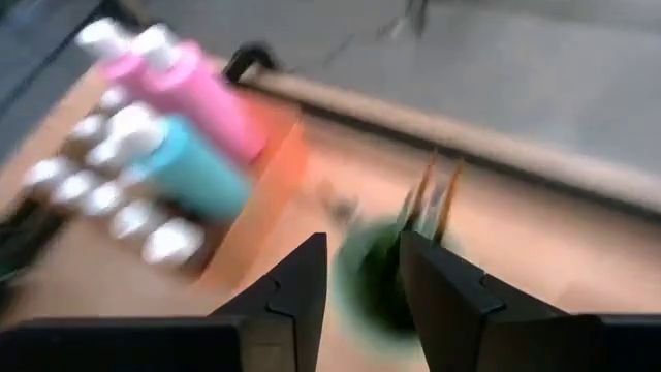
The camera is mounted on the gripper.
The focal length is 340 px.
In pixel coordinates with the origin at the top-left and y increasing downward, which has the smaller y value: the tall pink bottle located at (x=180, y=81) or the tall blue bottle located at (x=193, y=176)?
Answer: the tall pink bottle
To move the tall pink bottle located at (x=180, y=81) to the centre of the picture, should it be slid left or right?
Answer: right
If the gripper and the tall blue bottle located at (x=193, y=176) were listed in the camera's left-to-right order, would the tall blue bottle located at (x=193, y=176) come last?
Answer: no
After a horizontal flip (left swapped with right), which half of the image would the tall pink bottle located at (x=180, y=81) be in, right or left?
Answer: right
